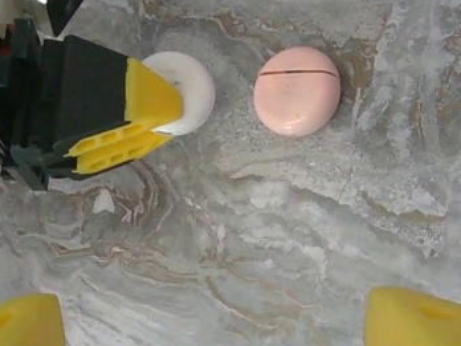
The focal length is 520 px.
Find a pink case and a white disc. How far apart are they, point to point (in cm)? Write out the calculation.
Pink case: at (297, 88), depth ≈ 27.6 cm
White disc: at (192, 90), depth ≈ 29.0 cm
Offset across the image ≈ 5.6 cm
Depth offset = 29.0 - 27.6 = 1.4 cm
Straight-line distance = √(offset across the image² + depth offset²) = √(5.6² + 1.4²) = 5.8 cm
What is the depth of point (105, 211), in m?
0.36
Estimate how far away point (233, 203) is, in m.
0.30
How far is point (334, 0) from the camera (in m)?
0.30
